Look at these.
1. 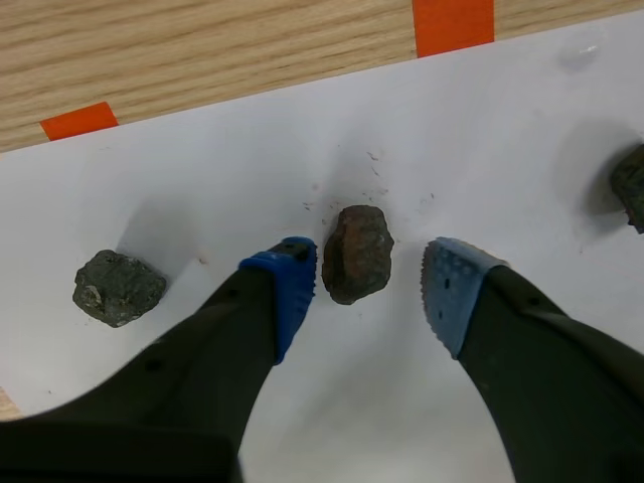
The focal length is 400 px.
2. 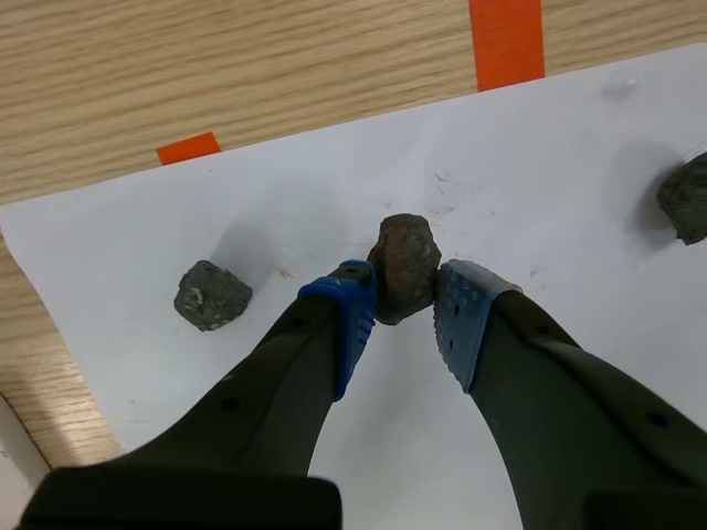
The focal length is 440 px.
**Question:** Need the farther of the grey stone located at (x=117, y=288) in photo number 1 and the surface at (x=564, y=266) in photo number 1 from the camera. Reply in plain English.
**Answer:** My answer is the surface at (x=564, y=266) in photo number 1.

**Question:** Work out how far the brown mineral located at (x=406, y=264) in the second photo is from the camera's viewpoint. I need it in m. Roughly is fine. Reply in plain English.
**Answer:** It's about 0.14 meters away.

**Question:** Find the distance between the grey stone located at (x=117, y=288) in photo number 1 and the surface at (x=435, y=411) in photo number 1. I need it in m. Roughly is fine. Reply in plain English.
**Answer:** Straight line: 0.13 meters.

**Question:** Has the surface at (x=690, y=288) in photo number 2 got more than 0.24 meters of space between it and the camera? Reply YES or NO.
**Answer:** NO

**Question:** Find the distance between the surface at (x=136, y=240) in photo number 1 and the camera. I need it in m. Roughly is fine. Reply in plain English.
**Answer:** The surface at (x=136, y=240) in photo number 1 sits about 0.12 meters away.

